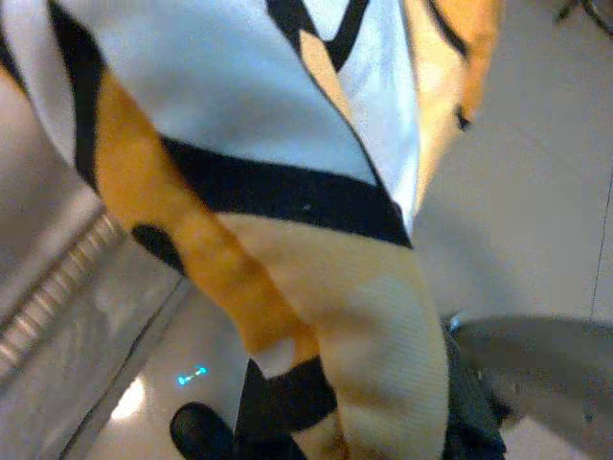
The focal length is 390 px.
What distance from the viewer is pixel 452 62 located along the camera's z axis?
139 millimetres

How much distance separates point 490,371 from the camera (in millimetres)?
323

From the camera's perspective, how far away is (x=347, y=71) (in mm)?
86

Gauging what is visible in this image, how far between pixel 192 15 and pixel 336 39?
1.73 inches

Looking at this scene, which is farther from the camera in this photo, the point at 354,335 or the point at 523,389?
the point at 523,389

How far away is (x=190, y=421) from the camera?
1.780 ft

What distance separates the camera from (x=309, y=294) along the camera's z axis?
0.057 meters

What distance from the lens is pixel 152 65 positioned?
0.159ft

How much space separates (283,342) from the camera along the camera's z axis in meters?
0.061

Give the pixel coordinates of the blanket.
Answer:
(288, 192)

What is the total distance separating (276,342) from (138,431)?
1.917 feet

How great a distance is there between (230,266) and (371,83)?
5.9 centimetres

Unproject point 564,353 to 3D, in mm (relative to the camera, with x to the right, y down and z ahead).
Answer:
(176, 83, 270)

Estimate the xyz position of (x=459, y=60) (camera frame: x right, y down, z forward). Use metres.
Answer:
(0.054, -0.062, 0.141)

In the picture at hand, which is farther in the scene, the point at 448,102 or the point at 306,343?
the point at 448,102

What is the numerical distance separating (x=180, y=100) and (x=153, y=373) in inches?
23.13

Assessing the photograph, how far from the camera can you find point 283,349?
0.061 m

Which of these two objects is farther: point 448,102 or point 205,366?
point 205,366
